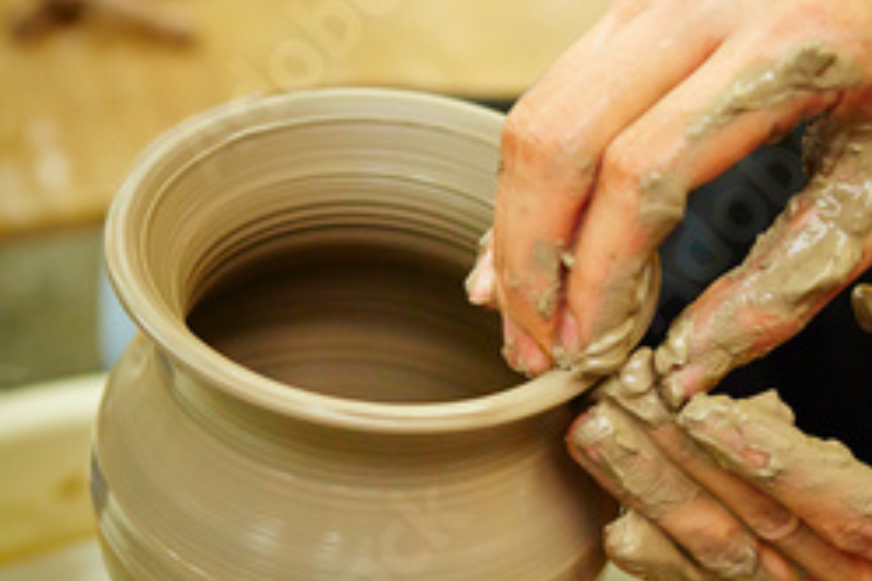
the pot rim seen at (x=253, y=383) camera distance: 57.0cm
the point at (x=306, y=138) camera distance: 64.3cm
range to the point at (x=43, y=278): 139.4cm
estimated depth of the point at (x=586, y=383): 59.2cm
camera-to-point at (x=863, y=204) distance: 60.6cm
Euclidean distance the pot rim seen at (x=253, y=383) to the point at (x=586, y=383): 7.4cm
